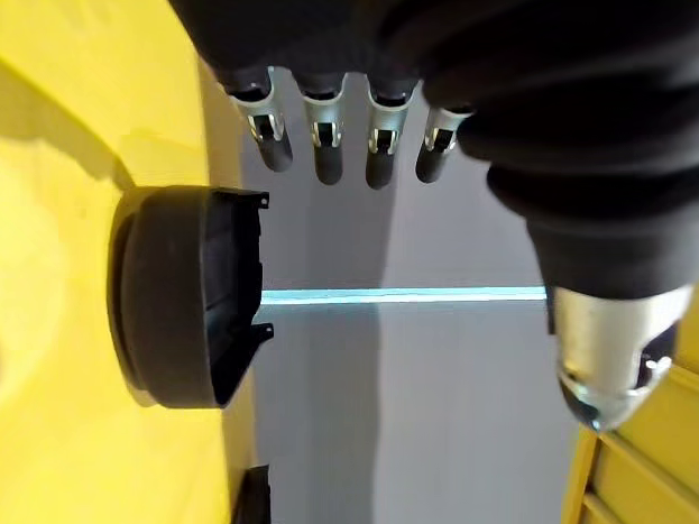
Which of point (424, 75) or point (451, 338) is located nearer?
point (424, 75)

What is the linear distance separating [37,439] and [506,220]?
0.869 m

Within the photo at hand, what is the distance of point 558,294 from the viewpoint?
78 millimetres

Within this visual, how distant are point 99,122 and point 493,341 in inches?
35.61

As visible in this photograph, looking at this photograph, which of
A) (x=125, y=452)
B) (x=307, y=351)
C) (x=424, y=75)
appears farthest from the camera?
(x=307, y=351)

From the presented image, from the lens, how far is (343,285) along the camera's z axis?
2.773ft

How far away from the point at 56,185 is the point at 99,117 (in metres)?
0.042

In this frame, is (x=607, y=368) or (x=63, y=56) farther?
(x=63, y=56)

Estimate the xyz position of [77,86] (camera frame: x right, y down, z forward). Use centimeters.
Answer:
(-10.3, -6.6, 13.7)

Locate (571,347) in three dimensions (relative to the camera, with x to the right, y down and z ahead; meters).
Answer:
(0.054, 0.021, 0.084)

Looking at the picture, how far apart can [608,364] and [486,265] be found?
0.812 m

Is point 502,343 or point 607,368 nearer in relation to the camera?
point 607,368

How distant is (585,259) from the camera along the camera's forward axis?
6.4cm

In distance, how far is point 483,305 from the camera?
867mm

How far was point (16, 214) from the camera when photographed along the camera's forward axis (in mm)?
110

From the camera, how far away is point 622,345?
7.4cm

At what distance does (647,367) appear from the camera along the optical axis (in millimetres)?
79

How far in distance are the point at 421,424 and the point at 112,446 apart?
84.5 centimetres

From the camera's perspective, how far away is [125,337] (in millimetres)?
184

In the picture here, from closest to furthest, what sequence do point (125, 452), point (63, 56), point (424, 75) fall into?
point (424, 75)
point (63, 56)
point (125, 452)

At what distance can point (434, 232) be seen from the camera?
0.831m

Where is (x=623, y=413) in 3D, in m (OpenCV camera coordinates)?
(0.074, 0.041, 0.092)

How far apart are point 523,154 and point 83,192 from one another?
163mm
